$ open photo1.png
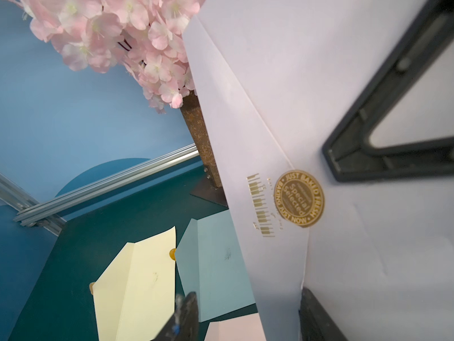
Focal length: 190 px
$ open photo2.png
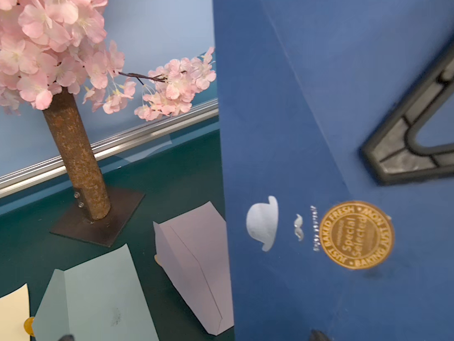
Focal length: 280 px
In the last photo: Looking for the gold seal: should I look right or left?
Right.
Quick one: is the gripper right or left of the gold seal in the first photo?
Left.
